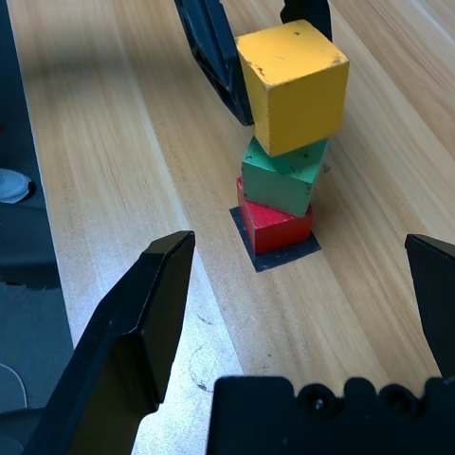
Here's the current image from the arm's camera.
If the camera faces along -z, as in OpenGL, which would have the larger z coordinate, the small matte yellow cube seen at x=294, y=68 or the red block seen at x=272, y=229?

the small matte yellow cube

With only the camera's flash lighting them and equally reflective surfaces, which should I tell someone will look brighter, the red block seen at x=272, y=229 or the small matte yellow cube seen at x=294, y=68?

the small matte yellow cube

